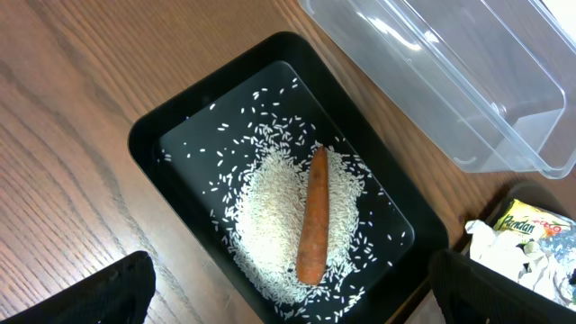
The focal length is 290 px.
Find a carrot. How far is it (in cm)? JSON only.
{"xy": [312, 247], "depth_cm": 26.3}
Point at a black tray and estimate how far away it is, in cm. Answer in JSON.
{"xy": [283, 59], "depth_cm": 30.4}
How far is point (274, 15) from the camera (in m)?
0.316
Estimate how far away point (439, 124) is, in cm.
30.7
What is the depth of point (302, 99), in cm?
30.7
